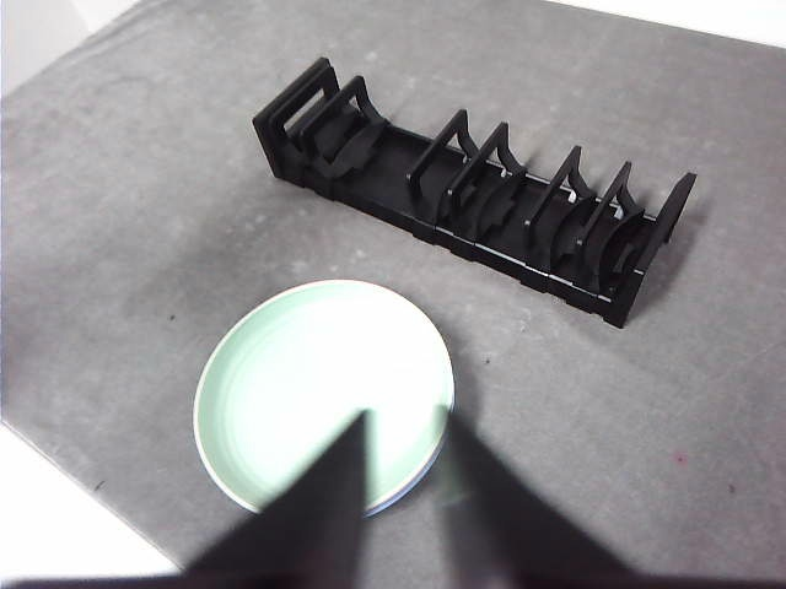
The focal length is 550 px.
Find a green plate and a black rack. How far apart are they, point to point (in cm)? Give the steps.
Green plate: at (328, 350), depth ≈ 48.1 cm
Black rack: at (580, 246), depth ≈ 43.6 cm
Gap in the image plane ≈ 22.2 cm
Depth gap = 48.1 − 43.6 = 4.5 cm
Distance = √(gap in the image plane² + depth gap²) = √(22.2² + 4.5²) = 22.7 cm
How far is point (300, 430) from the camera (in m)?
0.444
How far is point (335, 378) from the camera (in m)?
0.466
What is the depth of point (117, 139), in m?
0.690
